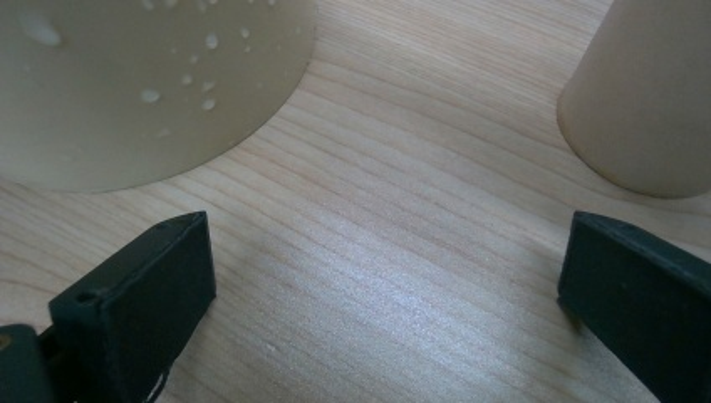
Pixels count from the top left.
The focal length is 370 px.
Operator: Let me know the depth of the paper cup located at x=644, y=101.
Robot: Somewhere near 8.9cm.
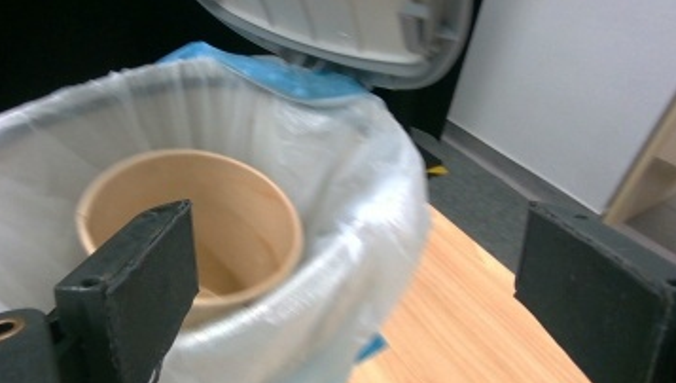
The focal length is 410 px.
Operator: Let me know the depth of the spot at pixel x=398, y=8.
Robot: Somewhere near 18.4cm.
